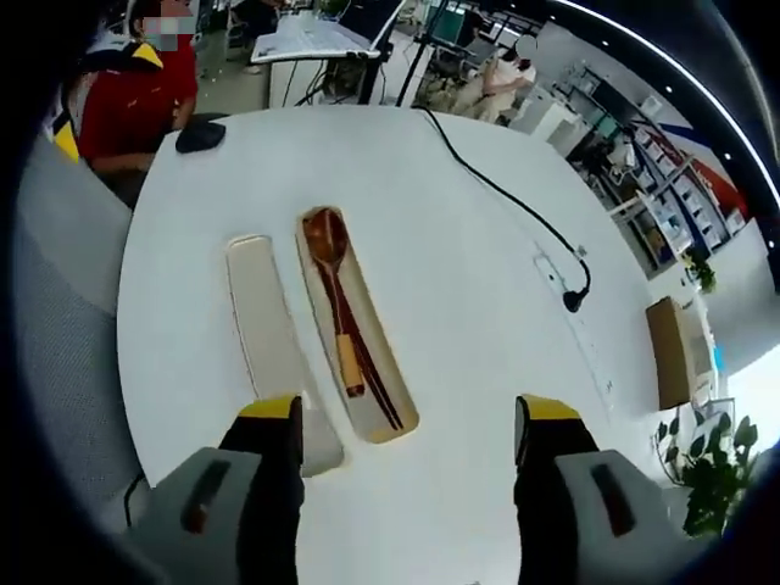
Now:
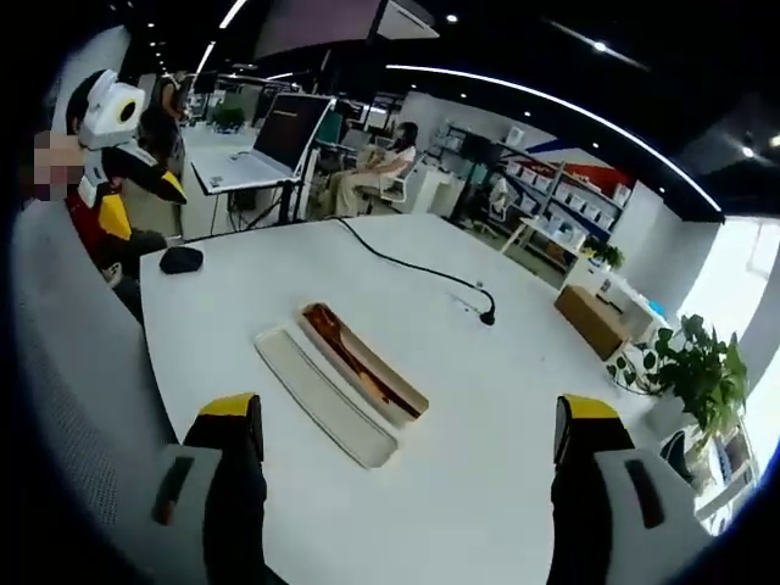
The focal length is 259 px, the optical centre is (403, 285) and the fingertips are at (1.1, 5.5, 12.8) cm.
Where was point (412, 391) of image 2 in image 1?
[402, 389]
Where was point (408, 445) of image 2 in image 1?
[363, 466]
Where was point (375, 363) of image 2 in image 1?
[372, 325]
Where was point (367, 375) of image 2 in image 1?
[351, 341]
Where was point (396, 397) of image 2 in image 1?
[379, 387]
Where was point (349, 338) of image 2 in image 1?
[352, 273]
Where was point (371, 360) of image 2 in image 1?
[368, 317]
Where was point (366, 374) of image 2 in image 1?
[350, 338]
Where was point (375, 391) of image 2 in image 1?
[351, 370]
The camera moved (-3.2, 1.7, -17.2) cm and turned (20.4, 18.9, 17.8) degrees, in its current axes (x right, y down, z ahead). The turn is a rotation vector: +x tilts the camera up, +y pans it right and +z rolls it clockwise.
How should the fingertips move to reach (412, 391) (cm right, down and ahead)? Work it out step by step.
Match in image 1: (402, 389)
Lens distortion: small
With the camera's turn undone = (402, 389) rotated by (-20.4, -18.9, -17.8) degrees = (362, 536)
Disparity in y = 536 - 391 = 145 px
Pixels from centre = 536 - 285 = 251 px
Depth = (focal length * move down - pixels from centre * move ahead) / disparity = (259 * 1.7 - 251 * (-17.2)) / 145 = (440.3 - (-4317.2)) / 145 = 4757.5 / 145 = 32.8 cm
Right of the camera: about 1.2 cm
Down from the camera: about 14.4 cm
Offset = (right, down, depth) - fingertips = (1.2, 14.4, 32.8) - (1.1, 5.5, 12.8) = (0.1, 8.9, 20.0) cm
Between the fingers? no
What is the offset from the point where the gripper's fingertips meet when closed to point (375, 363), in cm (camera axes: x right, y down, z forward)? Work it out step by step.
Match in image 1: (372, 325)
Lens distortion: small
With the camera's turn undone = (372, 325) rotated by (-20.4, -18.9, -17.8) degrees = (302, 464)
Disparity in y = 464 - 363 = 101 px
Pixels from centre = 464 - 285 = 179 px
Depth = (focal length * move down - pixels from centre * move ahead) / disparity = (259 * 1.7 - 179 * (-17.2)) / 101 = (440.3 - (-3078.8)) / 101 = 3519.1 / 101 = 34.8 cm
Right of the camera: about -3.8 cm
Down from the camera: about 11.0 cm
Offset = (right, down, depth) - fingertips = (-3.8, 11.0, 34.8) - (1.1, 5.5, 12.8) = (-4.9, 5.5, 22.0) cm
Between the fingers? no
